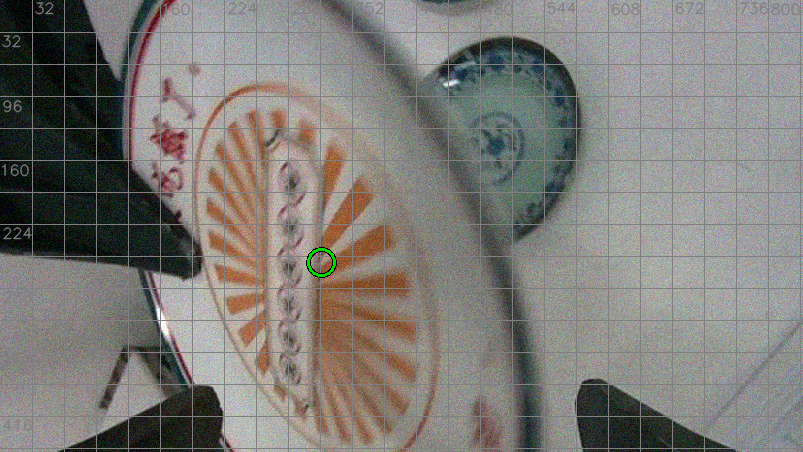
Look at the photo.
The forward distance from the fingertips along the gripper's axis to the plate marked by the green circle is 0.036 m.
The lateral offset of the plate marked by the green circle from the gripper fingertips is 0.020 m left.
